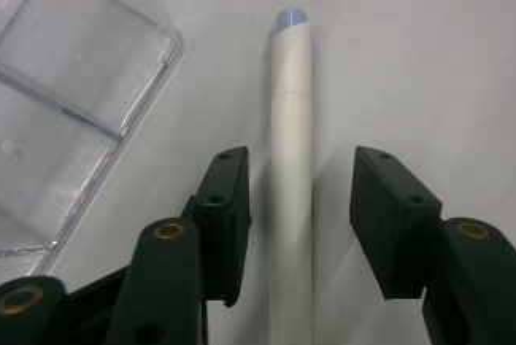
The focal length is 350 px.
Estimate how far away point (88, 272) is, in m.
0.115
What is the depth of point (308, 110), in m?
0.108
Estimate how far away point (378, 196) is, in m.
0.083
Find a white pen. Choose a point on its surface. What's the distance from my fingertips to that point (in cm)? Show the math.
Where the fingertips would meet: at (308, 197), depth ≈ 11.2 cm
White pen: at (291, 159), depth ≈ 10.5 cm
Forward = object depth − fingertip depth = 10.5 − 11.2 = -0.7 cm
Right of the fingertips ≈ -0.6 cm
Down from the fingertips ≈ -1.1 cm
Straight-line distance = √(forward² + right² + down²) = √((-0.7)² + (-0.6)² + (-1.1)²) = 1.4 cm
